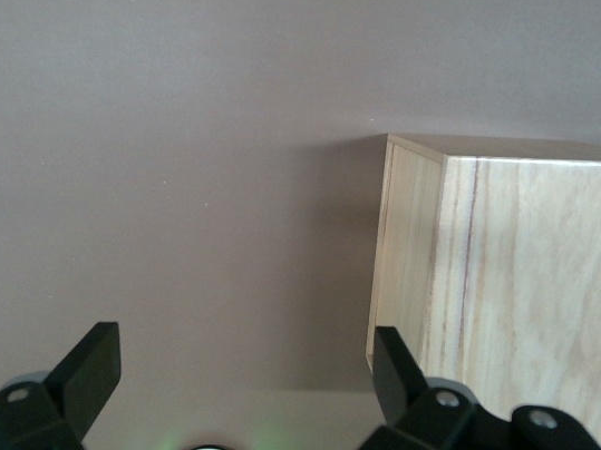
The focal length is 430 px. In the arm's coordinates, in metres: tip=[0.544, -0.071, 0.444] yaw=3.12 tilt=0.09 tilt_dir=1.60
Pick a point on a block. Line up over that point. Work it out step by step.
Block: at (500, 282)
Going straight down, the gripper lands at: (265, 175)
Gap right in the image: about 0.230 m
Gap up in the image: about -0.078 m
Image right, in the arm's axes = (cos(yaw), sin(yaw)) = (cos(3.12), sin(3.12)) = (-1.000, 0.022)
Image up, in the arm's axes = (-sin(yaw), cos(yaw)) = (-0.022, -1.000)
Move = gap right * image right + gap up * image up = 0.230 * (-1.000, 0.022) + (-0.078) * (-0.022, -1.000) = (-0.228, 0.083) m
Target = tip + move = (0.544, -0.071) + (-0.228, 0.083) = (0.316, 0.012) m
Distance to move = sqrt((-0.228)^2 + 0.083^2) = 0.243 m
Already lined up (within 0.02 m)? 0.243 >= 0.02, so no
